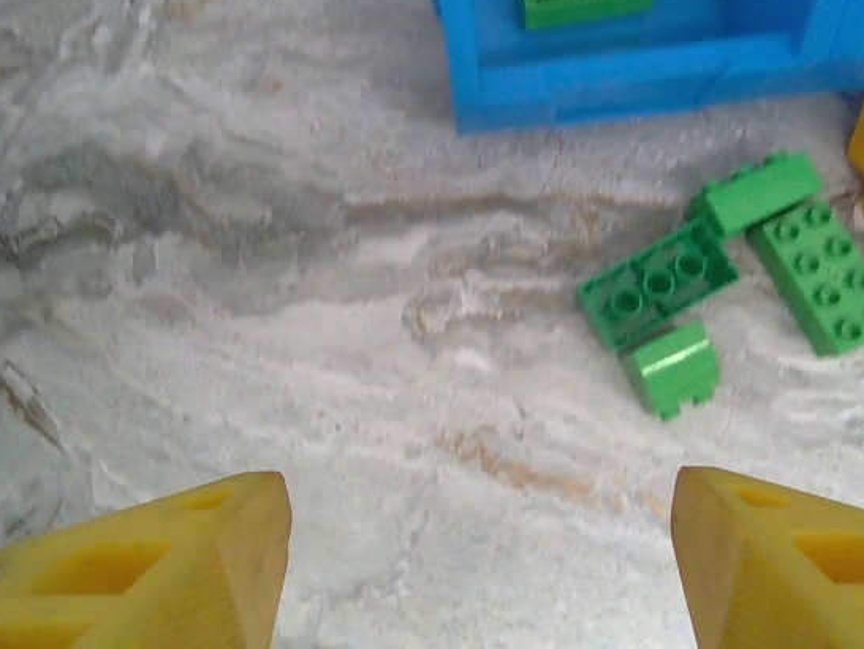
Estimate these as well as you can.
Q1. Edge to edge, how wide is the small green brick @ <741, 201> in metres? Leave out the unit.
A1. 0.025

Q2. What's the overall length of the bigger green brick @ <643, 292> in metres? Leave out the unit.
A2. 0.066

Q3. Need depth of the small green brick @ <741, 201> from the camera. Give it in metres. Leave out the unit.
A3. 0.261

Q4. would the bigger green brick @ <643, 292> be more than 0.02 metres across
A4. yep

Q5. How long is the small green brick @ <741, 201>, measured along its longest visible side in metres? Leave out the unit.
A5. 0.050

